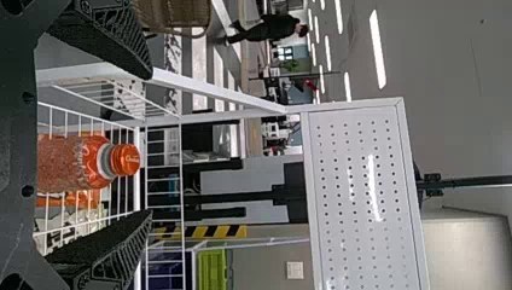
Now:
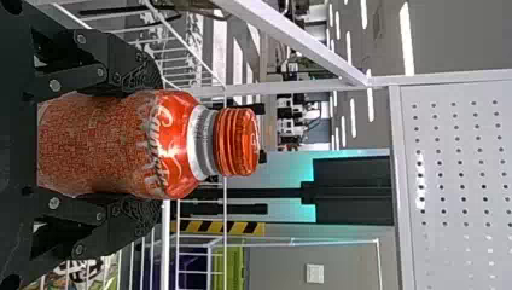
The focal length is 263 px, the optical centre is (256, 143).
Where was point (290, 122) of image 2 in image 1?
[274, 126]
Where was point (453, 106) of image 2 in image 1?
[345, 127]
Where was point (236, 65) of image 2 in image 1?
[216, 73]
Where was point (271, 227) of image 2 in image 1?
[252, 229]
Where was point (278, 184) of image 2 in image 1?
[257, 188]
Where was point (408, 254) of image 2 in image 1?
[316, 236]
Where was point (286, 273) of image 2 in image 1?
[269, 272]
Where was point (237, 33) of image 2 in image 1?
[217, 42]
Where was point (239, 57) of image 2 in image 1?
[220, 65]
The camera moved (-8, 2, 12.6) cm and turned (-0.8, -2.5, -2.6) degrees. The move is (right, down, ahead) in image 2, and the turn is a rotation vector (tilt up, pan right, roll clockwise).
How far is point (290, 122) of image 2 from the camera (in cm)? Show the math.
Match in image 1: (274, 126)
Lens distortion: small
Corrected for the turn = (274, 126) rotated by (0.8, 2.5, 2.6) degrees = (286, 123)
Parallax in x = 286 - 290 = -4 px, too small to triangulate
Estimated depth ≈ 839.6 cm
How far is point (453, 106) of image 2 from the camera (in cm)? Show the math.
Match in image 1: (345, 127)
Lens distortion: small
Corrected for the turn = (345, 127) rotated by (0.8, 2.5, 2.6) degrees = (359, 127)
Parallax in x = 359 - 453 = -94 px
Pixels from centre = 359 - 256 = 103 px
Depth = (focal length × move right - pixels from centre × move ahead) / parallax = (263 × (-8) - 103 × 12.6) / (-94) = (-2104 - 1297.8) / (-94) = -3401.8 / (-94) = 36.2 cm
